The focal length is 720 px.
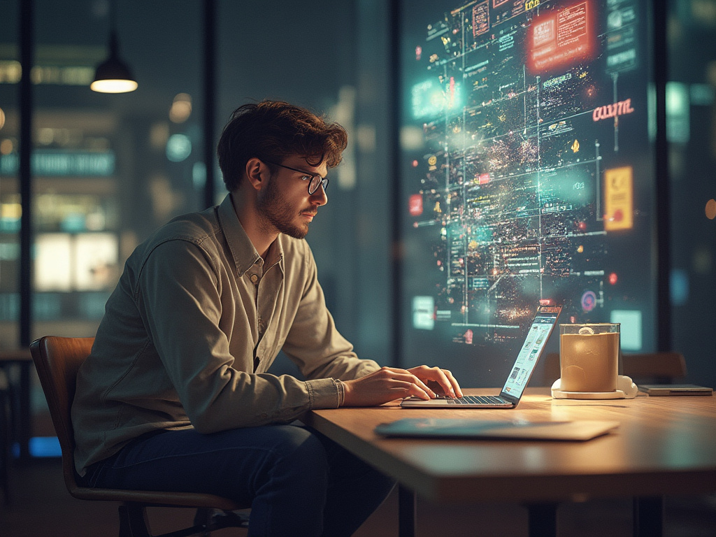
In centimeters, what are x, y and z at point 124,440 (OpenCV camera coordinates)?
(-50, 37, 155)

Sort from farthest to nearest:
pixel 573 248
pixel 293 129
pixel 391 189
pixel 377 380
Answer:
pixel 391 189, pixel 573 248, pixel 293 129, pixel 377 380

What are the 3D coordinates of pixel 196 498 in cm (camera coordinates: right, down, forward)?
(-33, 46, 145)

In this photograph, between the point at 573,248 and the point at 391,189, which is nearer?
the point at 573,248

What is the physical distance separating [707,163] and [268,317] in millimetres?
2043

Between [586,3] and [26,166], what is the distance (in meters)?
3.49

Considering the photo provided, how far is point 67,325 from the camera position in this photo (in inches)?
174

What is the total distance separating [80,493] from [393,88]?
321 centimetres

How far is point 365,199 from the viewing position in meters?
4.49

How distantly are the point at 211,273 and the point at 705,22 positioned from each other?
2.39m

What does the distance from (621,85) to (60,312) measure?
3493mm

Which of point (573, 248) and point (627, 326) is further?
point (627, 326)

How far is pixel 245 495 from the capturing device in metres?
1.43

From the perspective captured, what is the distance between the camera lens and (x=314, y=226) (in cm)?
444

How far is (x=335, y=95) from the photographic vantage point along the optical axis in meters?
4.57

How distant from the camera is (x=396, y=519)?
3.20 meters

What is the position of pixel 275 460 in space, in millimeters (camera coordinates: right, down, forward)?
(-156, 361, 1356)

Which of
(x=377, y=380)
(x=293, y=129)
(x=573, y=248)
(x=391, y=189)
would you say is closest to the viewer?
(x=377, y=380)

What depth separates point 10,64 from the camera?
441 cm

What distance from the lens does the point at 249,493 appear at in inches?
55.7

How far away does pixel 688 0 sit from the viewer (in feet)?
9.55

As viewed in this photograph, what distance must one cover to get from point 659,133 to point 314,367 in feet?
5.83

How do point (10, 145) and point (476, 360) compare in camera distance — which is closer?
point (476, 360)
